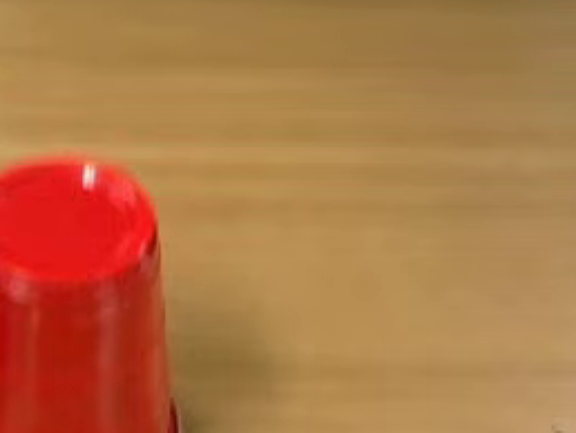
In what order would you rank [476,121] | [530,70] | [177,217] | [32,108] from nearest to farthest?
[177,217]
[32,108]
[476,121]
[530,70]

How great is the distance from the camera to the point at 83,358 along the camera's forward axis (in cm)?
26.8

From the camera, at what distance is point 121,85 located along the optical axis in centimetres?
53.0

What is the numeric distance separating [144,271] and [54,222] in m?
0.032

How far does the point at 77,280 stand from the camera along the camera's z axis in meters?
0.253

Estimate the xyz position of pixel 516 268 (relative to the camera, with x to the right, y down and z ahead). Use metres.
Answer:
(0.111, 0.025, 0.464)

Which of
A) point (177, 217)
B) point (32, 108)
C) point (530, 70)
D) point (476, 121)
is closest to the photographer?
point (177, 217)

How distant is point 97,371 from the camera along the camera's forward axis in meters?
0.273

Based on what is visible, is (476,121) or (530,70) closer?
(476,121)

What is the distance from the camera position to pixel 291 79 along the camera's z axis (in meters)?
0.565

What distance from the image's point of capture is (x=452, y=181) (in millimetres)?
511

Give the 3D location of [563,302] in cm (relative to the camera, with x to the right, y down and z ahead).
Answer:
(12.9, 4.0, 45.2)

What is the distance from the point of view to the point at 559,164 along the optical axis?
0.539 m

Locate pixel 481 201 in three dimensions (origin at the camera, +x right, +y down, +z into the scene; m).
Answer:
(0.102, -0.009, 0.501)

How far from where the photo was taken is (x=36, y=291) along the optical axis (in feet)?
0.824

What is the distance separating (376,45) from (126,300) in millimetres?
391

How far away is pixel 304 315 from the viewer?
1.363ft

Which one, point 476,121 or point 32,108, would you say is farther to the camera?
point 476,121

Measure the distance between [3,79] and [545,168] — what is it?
0.325 m

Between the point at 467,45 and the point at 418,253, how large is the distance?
0.226 m

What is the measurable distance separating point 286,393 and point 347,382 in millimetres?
28

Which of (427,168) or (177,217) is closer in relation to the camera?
(177,217)
